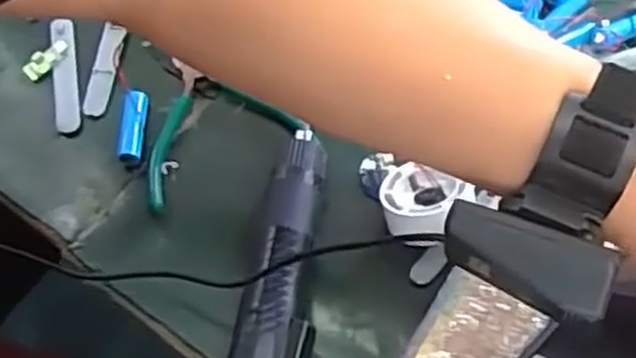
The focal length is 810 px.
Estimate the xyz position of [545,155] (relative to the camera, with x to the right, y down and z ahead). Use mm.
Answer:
(90, -10, 316)

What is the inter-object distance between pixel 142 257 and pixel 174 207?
0.038 meters

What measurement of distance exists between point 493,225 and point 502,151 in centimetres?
3.0

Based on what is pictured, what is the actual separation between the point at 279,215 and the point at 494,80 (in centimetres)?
19.0

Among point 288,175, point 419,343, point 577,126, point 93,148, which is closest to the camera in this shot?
point 577,126

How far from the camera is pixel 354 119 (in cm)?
34.4

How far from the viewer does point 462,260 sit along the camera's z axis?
33.5 cm

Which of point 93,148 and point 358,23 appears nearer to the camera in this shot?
point 358,23

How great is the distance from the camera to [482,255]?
323 millimetres

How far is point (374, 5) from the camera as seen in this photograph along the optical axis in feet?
1.044

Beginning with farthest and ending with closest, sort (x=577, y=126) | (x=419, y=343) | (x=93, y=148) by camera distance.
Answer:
1. (x=93, y=148)
2. (x=419, y=343)
3. (x=577, y=126)

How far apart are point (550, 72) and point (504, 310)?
0.480 ft

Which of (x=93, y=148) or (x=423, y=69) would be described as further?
(x=93, y=148)

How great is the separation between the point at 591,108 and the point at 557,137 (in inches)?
0.68

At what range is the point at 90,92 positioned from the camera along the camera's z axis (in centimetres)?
54.7

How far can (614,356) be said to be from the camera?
42.2cm

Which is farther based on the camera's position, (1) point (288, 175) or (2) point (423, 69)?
(1) point (288, 175)

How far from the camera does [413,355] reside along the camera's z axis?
1.337 feet

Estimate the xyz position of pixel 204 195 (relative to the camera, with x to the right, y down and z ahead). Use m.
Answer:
(-0.072, 0.010, 0.514)

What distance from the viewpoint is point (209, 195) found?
0.514m

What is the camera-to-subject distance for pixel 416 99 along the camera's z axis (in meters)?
0.326

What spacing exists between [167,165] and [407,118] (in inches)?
8.97

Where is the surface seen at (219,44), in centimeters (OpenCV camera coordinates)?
(-4.1, -5.7, 34.5)
